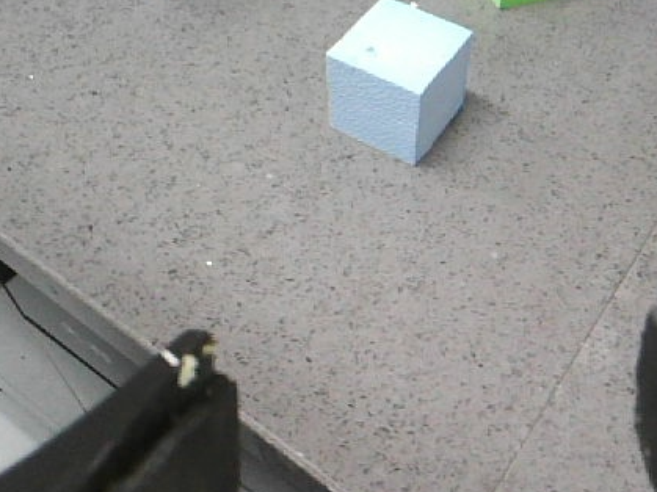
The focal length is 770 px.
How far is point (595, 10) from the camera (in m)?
0.552
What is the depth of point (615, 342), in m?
0.381
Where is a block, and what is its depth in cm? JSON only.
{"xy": [397, 69], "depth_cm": 41.1}
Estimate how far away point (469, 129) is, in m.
0.468
